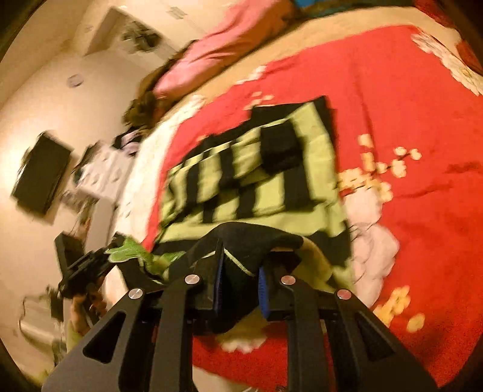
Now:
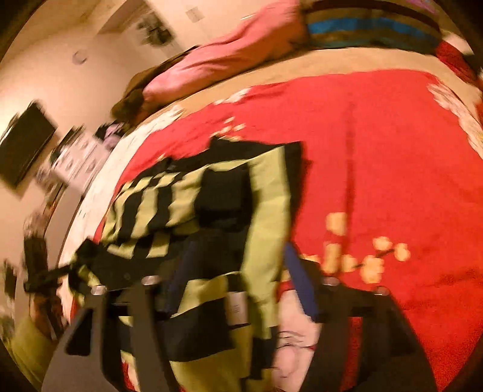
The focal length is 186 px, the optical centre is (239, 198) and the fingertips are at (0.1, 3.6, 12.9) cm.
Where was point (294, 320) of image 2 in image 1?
[357, 214]
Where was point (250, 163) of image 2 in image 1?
[292, 118]
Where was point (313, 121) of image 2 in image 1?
[327, 80]
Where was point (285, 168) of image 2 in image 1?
[318, 116]
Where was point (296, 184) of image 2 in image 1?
[329, 125]
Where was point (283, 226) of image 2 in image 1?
[329, 152]
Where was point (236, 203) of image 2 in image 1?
[291, 145]
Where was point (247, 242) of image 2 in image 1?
[306, 170]
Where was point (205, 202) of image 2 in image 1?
[268, 149]
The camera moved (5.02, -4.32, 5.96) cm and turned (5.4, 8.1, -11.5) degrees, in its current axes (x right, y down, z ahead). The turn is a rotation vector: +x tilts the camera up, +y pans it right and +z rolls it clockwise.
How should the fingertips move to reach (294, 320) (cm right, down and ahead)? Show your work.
Match in image 1: (357, 214)
Lens distortion: too large to triangulate
Depth ~ 11.4 cm
Right of the camera ~ 4.2 cm
Down from the camera ~ 9.3 cm
From the fingertips = (right, down, depth) - fingertips = (4.2, 9.3, 11.4) - (0.1, 3.6, 12.9) = (4.1, 5.7, -1.5) cm
Would the fingertips close on that exact spot? no
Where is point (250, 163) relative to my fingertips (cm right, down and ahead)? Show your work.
Match in image 1: (292, 118)
Lens distortion: too large to triangulate
Depth ~ 23.0 cm
Right of the camera = (x - centre x) * depth / focal length = (250 - 239) * 23.0 / 186 = 1.4 cm
Down from the camera = (y - centre y) * depth / focal length = (163 - 198) * 23.0 / 186 = -4.3 cm
From the fingertips = (right, down, depth) - fingertips = (1.4, -4.3, 23.0) - (0.1, 3.6, 12.9) = (1.3, -7.9, 10.1) cm
Would the fingertips close on that exact spot? no
